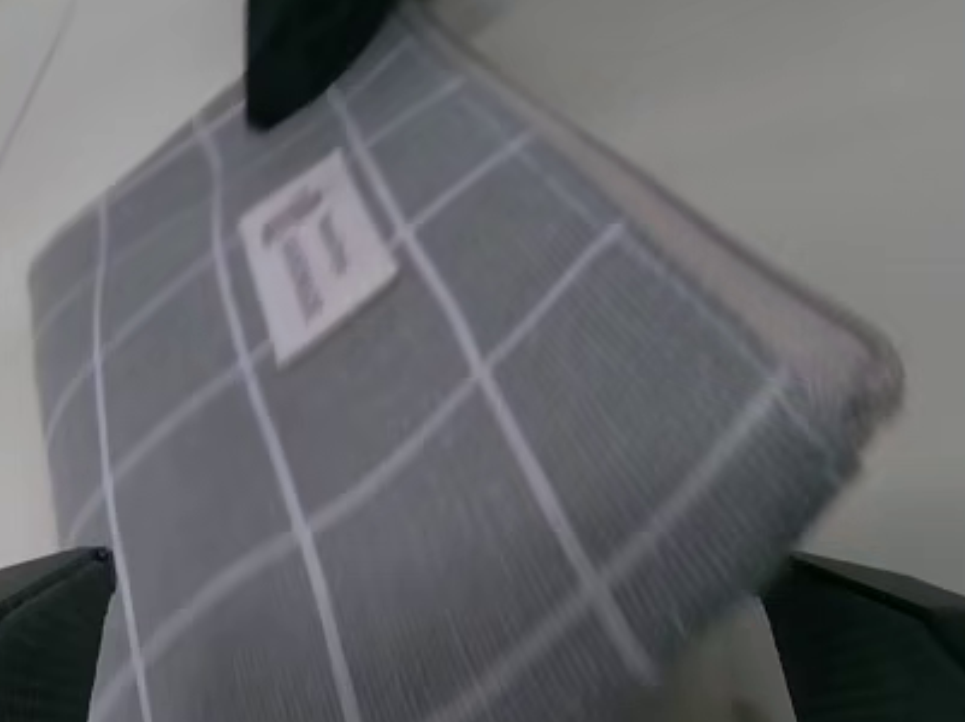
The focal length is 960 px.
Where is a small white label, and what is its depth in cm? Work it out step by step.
Location: (323, 263)
Edges: (259, 293), (370, 216)
Span in pixels = sqrt((370 - 259)^2 + (293 - 216)^2) = 135 px
Actual span: about 2.4 cm
Depth = focal length * actual span / span in pixels = 960 * 2.4 / 135 = 17.1 cm
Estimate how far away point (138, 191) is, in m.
0.247
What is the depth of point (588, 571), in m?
0.094
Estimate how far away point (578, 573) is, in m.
0.095
